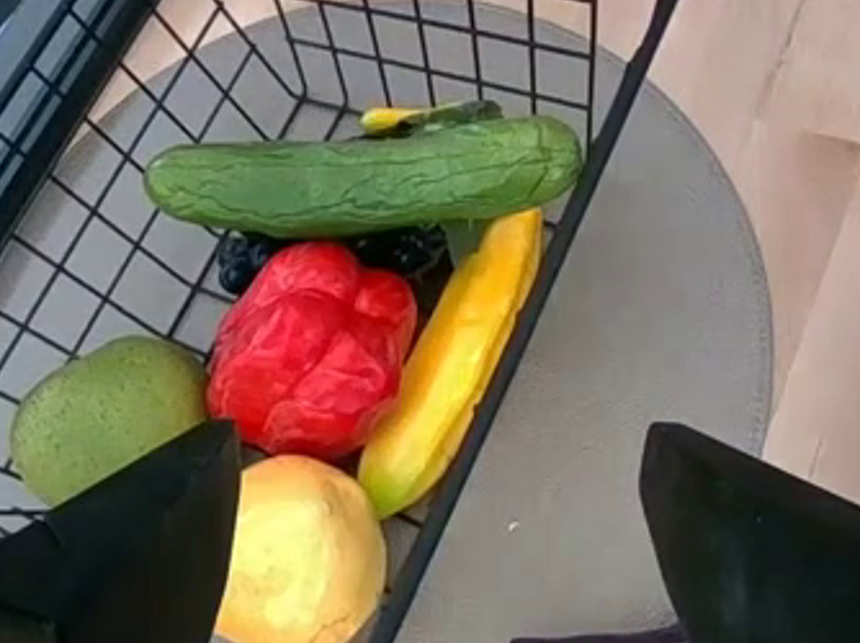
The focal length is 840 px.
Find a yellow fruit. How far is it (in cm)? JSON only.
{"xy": [307, 559], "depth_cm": 26.3}
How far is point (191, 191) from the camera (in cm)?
30.3
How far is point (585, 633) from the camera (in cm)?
30.6
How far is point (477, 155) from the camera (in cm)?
26.5
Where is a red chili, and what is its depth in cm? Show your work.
Position in the image: (312, 343)
Opposite edges: (260, 446), (360, 263)
Span in pixels = √((360 − 260)² + (446 − 263)²) = 209 px
True span ≈ 7.4 cm
Depth = focal length × true span / span in pixels = 840 × 7.4 / 209 = 29.7 cm
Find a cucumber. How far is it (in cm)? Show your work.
Position in the image: (485, 168)
Opposite edges: (360, 142), (368, 229)
Span in pixels = √((368 − 360)² + (229 − 142)²) = 87 px
True span ≈ 2.9 cm
Depth = focal length × true span / span in pixels = 840 × 2.9 / 87 = 28.0 cm
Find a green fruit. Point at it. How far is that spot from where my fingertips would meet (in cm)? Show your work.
Where the fingertips would meet: pixel (439, 472), depth ≈ 11.0 cm
Green fruit: pixel (117, 399), depth ≈ 31.3 cm
Forward = object depth − fingertip depth = 31.3 − 11.0 = 20.3 cm
Right of the fingertips ≈ -10.2 cm
Down from the fingertips ≈ 0.8 cm
Straight-line distance = √(forward² + right² + down²) = √(20.3² + (-10.2)² + 0.8²) = 22.7 cm
